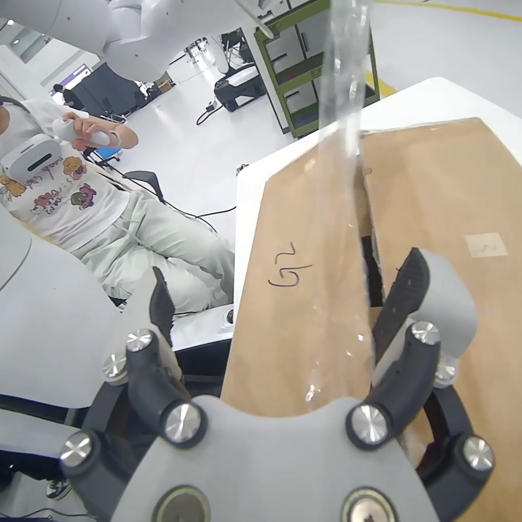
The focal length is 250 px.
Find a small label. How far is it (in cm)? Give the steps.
Location: (488, 245)
Opposite edges: (468, 247), (503, 243)
Apparent span = sqrt((503 - 468)**2 + (247 - 243)**2) = 35 px
Physical span ~ 2.2 cm
Distance = focal length * physical span / apparent span = 250 * 2.2 / 35 = 15.7 cm
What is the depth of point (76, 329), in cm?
30.6
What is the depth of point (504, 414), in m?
0.099
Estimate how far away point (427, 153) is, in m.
0.212
